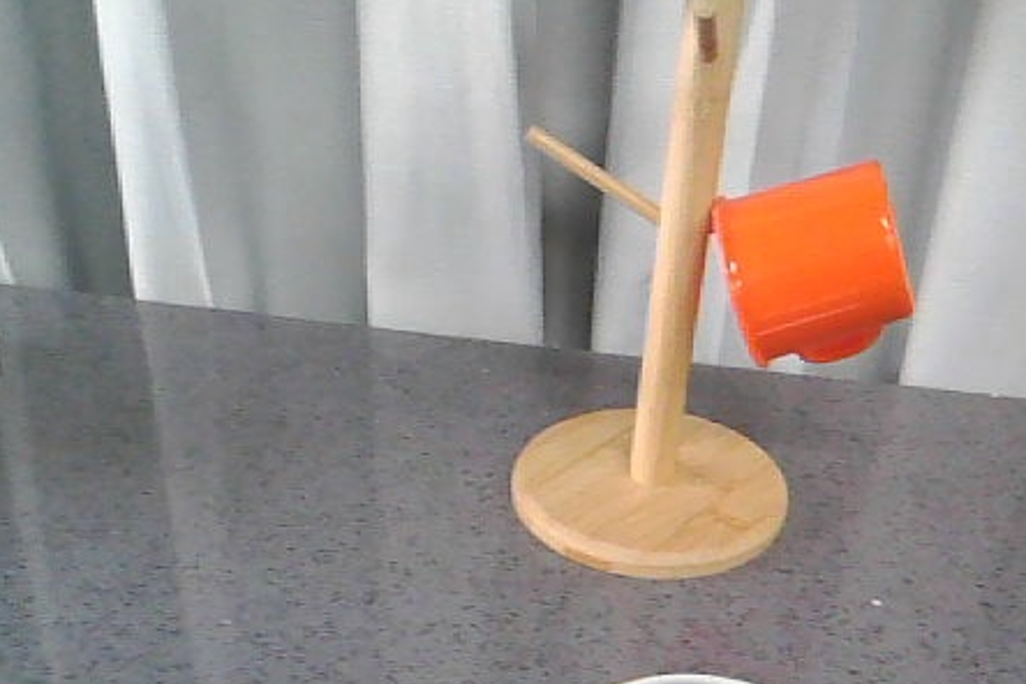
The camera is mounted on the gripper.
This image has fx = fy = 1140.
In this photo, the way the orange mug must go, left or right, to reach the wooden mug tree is left.
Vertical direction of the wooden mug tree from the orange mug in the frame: down
